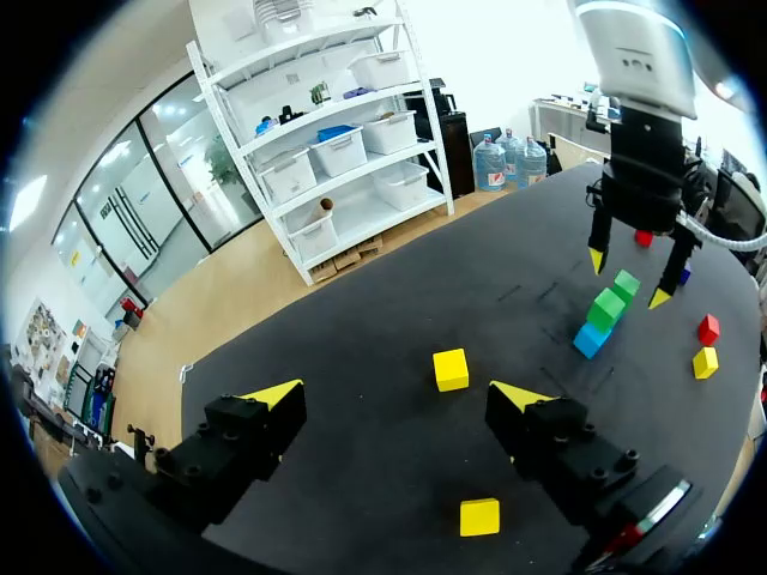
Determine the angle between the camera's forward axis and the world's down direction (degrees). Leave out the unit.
47
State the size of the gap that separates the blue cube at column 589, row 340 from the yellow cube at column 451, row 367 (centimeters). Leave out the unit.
12.3
